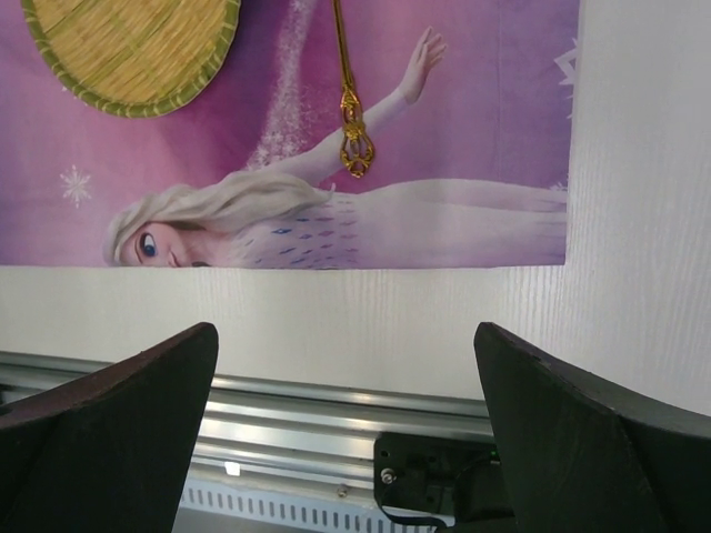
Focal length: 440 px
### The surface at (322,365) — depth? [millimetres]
375mm

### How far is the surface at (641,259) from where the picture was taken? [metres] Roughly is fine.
0.30m

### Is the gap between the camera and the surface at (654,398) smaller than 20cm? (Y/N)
N

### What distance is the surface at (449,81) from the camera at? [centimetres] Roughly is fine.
30cm

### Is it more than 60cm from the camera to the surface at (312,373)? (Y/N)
N

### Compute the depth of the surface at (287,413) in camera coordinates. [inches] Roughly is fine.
16in

